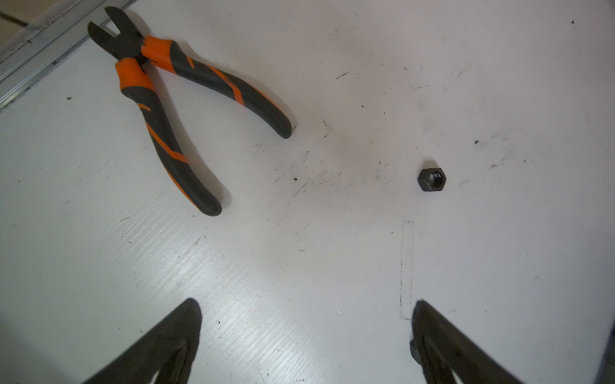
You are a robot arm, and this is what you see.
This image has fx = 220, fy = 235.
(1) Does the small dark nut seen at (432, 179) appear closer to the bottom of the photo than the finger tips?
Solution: Nope
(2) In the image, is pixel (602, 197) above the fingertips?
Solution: Yep
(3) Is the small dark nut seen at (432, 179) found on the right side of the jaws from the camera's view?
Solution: Yep
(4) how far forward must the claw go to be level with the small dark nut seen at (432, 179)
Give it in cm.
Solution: 12.7 cm
